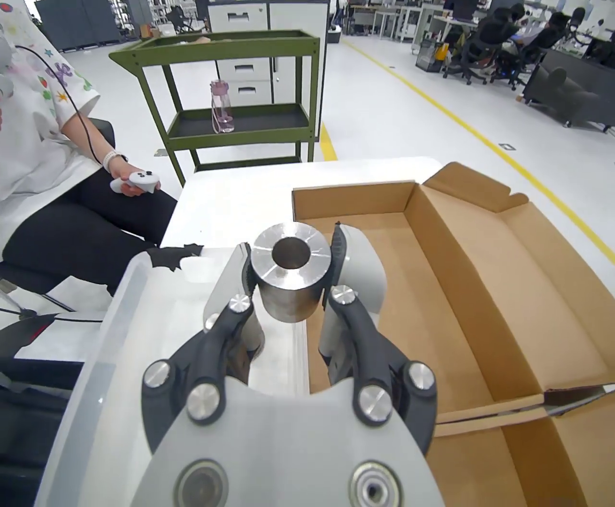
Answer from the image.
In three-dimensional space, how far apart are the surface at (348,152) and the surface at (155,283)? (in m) Estimated: 1.62 metres.
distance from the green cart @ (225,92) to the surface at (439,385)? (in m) Best guess: 1.19 metres.
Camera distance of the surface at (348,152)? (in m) About 1.65 metres from the camera.
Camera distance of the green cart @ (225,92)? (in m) Around 0.96 metres.
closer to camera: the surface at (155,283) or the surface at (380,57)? The surface at (155,283) sits closer.
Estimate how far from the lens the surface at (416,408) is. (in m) It's roughly 0.06 metres from the lens.
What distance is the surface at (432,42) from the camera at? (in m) It's about 2.77 metres away.
